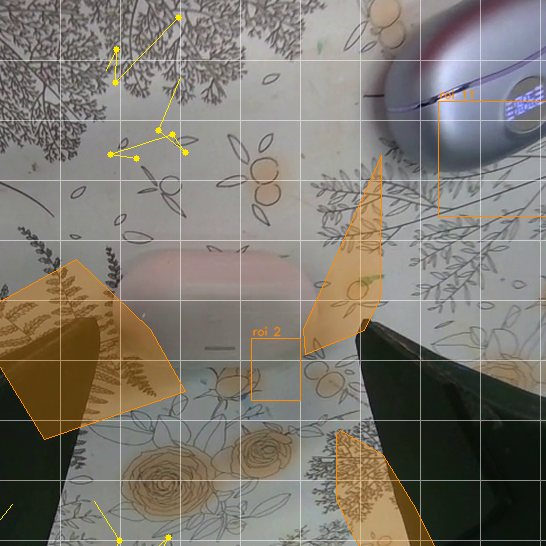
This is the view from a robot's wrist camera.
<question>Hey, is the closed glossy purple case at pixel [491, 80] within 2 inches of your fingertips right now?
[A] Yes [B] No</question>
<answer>[B] No</answer>
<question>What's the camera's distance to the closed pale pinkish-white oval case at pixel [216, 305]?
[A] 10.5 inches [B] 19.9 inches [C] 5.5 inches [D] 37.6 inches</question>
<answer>[C] 5.5 inches</answer>
